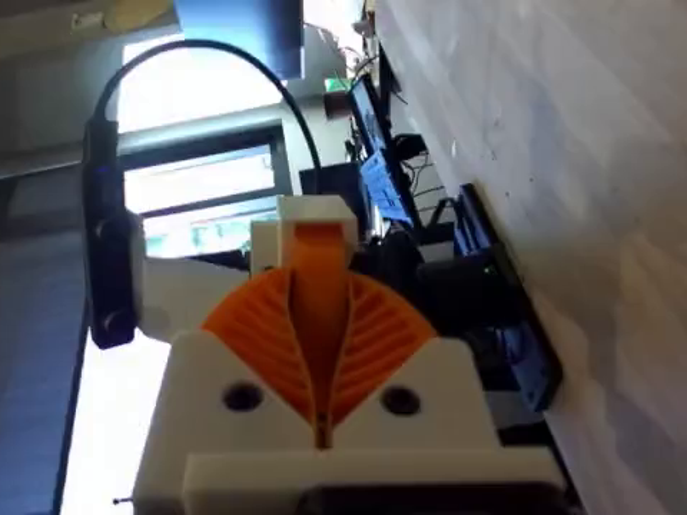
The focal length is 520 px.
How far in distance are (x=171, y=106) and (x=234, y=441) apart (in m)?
2.99

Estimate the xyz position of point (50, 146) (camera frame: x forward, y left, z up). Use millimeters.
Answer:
(2793, 1629, 618)

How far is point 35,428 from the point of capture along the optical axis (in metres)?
1.95

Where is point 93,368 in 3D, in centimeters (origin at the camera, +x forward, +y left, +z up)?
(212.6, 104.5, -46.5)

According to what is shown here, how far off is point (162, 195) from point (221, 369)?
2.96 m

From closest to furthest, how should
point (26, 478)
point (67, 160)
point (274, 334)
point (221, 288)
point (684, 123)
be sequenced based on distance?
point (274, 334) < point (684, 123) < point (221, 288) < point (26, 478) < point (67, 160)

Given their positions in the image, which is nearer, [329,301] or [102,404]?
[329,301]

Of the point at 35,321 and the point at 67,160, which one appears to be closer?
the point at 35,321

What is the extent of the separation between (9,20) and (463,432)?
274.0 cm

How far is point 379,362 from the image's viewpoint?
5.31 inches

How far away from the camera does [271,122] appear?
2894mm

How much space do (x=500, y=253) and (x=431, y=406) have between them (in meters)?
0.35

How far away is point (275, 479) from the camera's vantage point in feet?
0.29

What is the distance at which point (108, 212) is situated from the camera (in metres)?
0.35

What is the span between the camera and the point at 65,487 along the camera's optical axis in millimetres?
1853

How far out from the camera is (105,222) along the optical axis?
351 millimetres

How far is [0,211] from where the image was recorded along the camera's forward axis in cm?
260.1

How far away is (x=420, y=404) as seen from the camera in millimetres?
118

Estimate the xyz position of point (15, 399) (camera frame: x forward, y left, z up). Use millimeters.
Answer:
(2014, 1317, -573)

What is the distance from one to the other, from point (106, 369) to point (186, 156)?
130.5 cm

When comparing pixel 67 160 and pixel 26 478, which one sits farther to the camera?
pixel 67 160

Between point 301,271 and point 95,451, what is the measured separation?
84.04 inches

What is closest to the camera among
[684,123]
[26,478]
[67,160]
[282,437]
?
[282,437]
